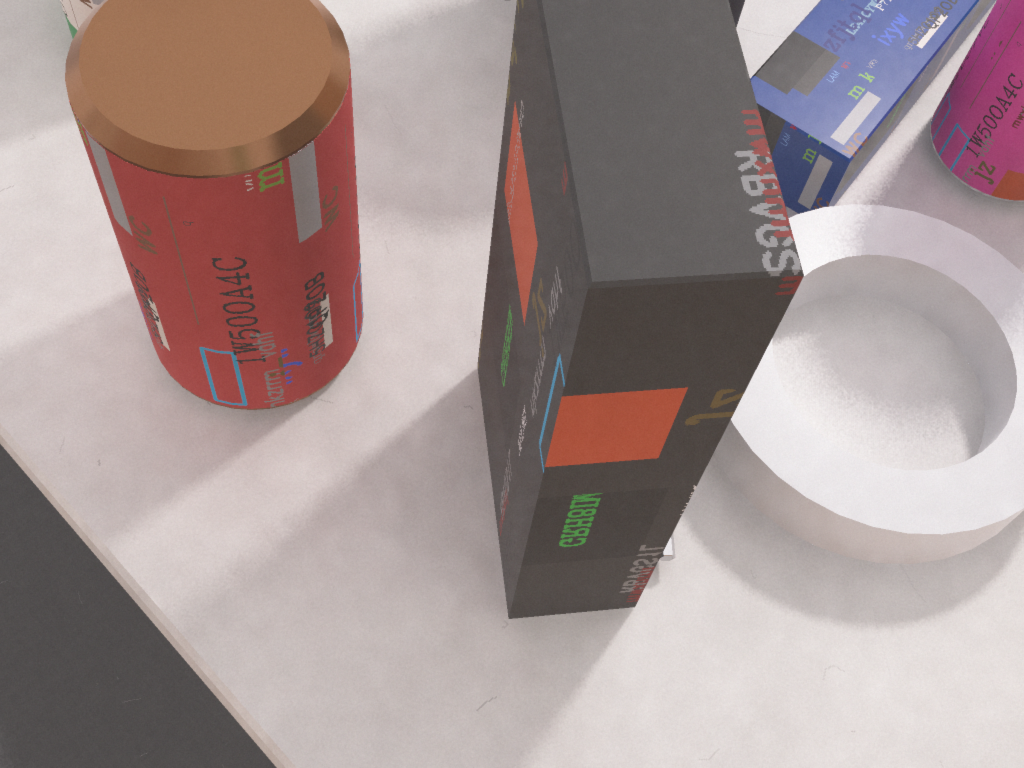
How much distance separates the camera from the box at (x=621, y=287)? Measure in inches.
Answer: 8.1 inches
Is the surface at (x=1015, y=151) further away from the camera than the can at (x=228, y=186)?
Answer: yes
camera to the surface at (x=377, y=67) longer than camera to the surface at (x=752, y=419)?
Answer: yes
How far into the scene is the surface at (x=840, y=279), counting from the camera? Measure in inches.
Answer: 16.2 inches
Please compute the straight-line distance between the box at (x=621, y=287) and the can at (x=228, y=186). Measure in inches.
Answer: 4.6 inches
